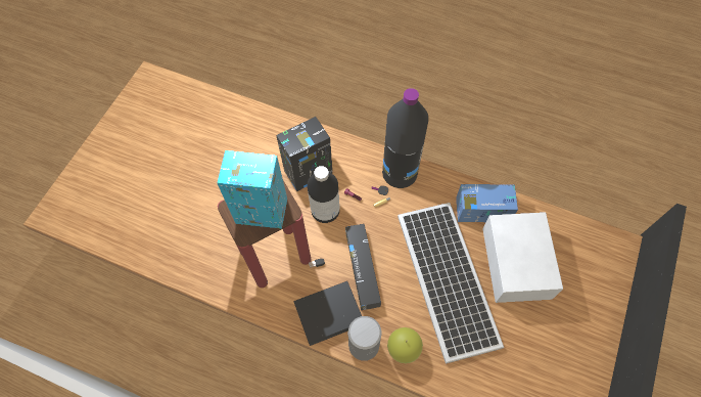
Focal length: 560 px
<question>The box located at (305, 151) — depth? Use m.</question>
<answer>1.24</answer>
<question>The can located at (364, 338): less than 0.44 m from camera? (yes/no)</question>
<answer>No</answer>
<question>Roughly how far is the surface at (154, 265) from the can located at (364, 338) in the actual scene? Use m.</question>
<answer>0.53</answer>
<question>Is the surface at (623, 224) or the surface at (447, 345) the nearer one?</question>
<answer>surface at (447, 345)</answer>
